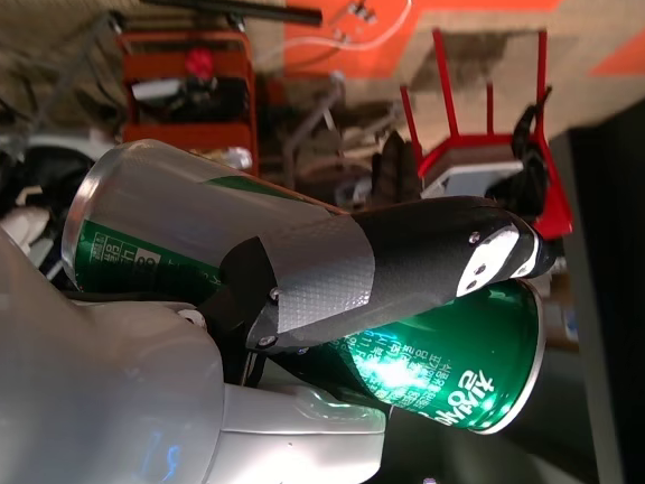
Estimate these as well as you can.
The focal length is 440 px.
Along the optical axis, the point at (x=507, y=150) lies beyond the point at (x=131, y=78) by 0.30 metres.
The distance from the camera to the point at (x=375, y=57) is 1.71 metres.
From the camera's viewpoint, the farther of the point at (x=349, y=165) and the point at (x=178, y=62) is the point at (x=349, y=165).
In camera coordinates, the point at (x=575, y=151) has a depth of 2.82 metres.
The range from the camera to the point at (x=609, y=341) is 2.71 metres.
